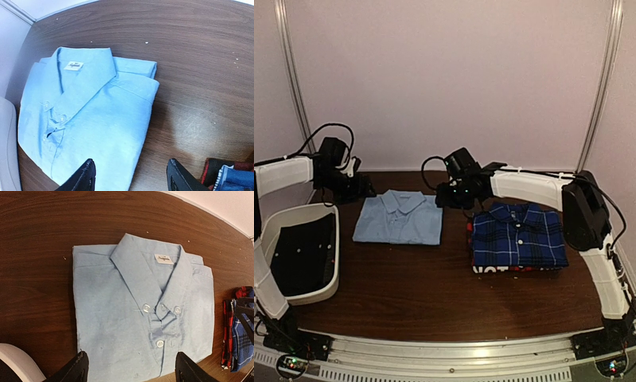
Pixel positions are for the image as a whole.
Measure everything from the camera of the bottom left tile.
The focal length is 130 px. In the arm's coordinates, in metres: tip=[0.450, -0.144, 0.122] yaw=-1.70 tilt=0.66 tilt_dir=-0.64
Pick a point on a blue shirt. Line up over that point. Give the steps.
Blue shirt: pixel (143, 311)
Spot straight below the gripper: (109, 337)
Gap right in the picture ≈ 0.048 m
Gap up in the picture ≈ 0.037 m
Picture right, in the arm's axes = (cos(yaw), sin(yaw)) = (cos(-1.70), sin(-1.70)) = (-0.129, -0.992)
Picture up, in the arm's axes = (-sin(yaw), cos(yaw)) = (0.992, -0.129)
Move = gap right · picture right + gap up · picture up = 0.048 · (-0.129, -0.992) + 0.037 · (0.992, -0.129) = (0.031, -0.052) m
Target = tip + move = (0.450, -0.144) + (0.031, -0.052) = (0.481, -0.196) m
Distance to move = √(0.031² + (-0.052)²) = 0.061 m
Lined up already (within 0.02 m)? 0.061 ≥ 0.02, so no
